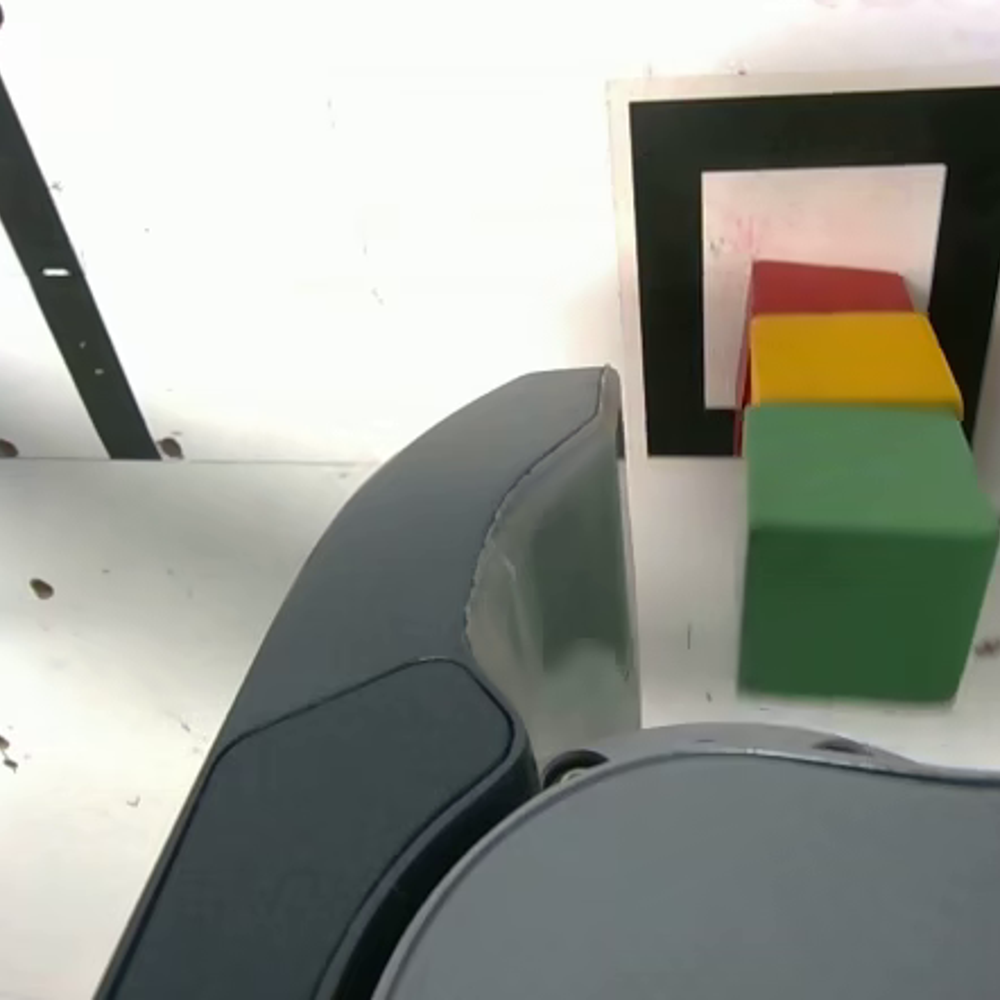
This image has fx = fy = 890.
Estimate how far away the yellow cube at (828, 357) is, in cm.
18.3
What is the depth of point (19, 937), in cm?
51.8
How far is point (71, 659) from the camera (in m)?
0.370
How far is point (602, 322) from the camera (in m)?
0.256
